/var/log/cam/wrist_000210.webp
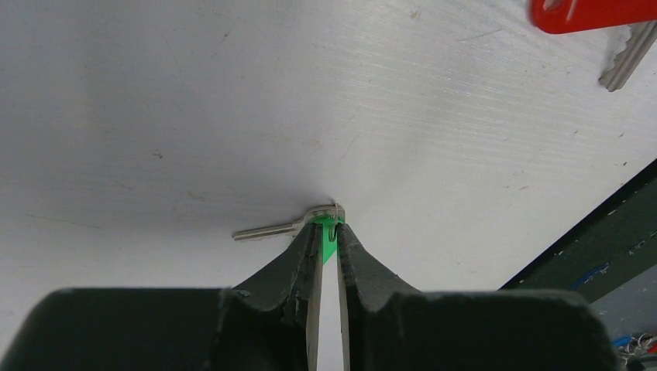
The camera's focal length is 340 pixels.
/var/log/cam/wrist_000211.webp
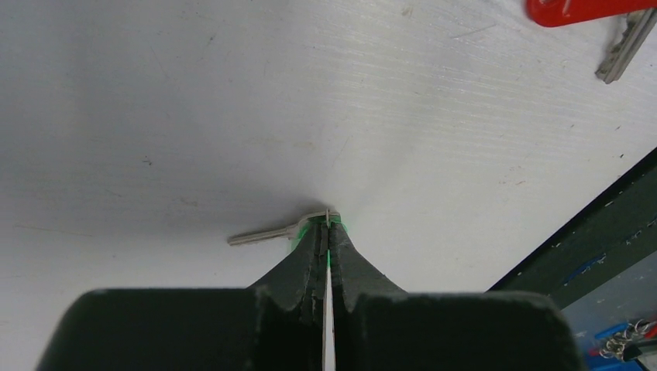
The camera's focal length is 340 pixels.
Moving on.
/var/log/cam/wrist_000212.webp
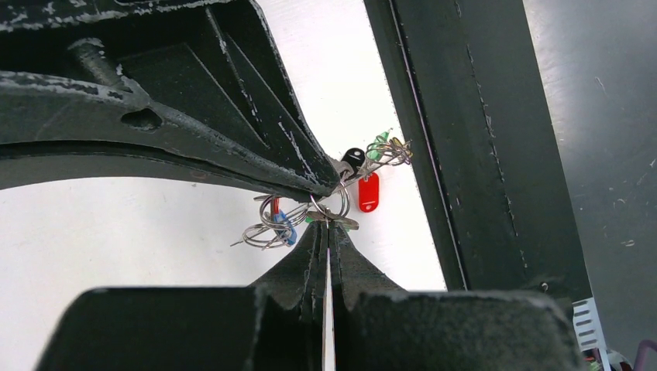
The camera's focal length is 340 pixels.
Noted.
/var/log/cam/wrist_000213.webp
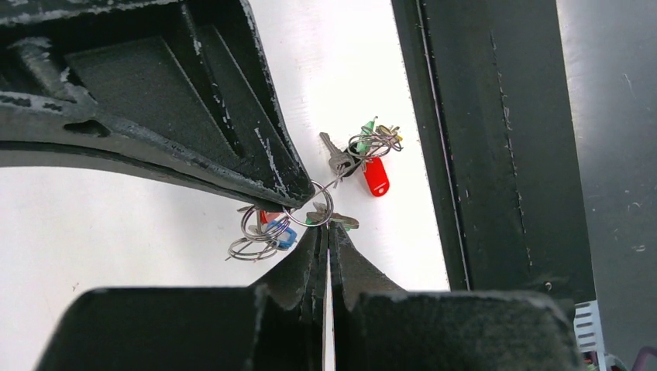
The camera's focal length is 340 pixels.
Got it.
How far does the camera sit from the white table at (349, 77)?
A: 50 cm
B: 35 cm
B
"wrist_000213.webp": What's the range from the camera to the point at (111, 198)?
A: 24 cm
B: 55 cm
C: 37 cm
C
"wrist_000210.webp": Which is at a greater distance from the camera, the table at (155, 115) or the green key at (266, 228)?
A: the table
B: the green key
B
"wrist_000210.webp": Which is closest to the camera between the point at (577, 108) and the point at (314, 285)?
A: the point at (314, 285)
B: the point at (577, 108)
A
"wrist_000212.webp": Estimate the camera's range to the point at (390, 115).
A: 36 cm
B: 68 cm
A
